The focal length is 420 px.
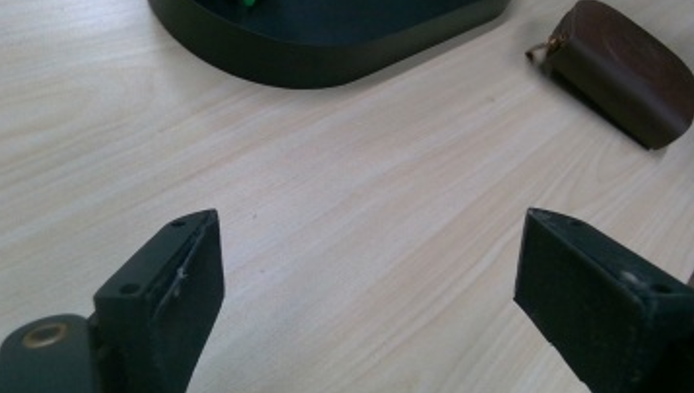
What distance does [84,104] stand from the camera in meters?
0.181

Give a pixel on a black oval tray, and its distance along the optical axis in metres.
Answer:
[325, 57], 0.210 metres

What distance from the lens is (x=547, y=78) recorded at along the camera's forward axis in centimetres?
30.5

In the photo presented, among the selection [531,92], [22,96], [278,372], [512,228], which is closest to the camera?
[278,372]

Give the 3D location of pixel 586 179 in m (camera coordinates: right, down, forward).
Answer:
(0.144, -0.010, 0.261)

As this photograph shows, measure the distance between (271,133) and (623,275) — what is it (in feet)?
0.535

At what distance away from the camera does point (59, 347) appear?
2.29 inches

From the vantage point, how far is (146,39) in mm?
210

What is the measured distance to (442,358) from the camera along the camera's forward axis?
0.173 meters

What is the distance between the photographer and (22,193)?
0.154 metres

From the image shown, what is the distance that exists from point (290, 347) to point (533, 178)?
170 mm

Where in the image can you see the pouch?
[626,67]

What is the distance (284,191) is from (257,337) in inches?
2.59

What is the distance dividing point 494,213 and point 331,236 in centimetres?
9.2

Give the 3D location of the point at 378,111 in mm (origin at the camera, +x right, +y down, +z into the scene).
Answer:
(17, -46, 235)

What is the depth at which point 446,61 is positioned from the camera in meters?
0.278

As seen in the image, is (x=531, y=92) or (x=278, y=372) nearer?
(x=278, y=372)

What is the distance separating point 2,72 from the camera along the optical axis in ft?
0.578

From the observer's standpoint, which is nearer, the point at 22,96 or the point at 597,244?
the point at 597,244
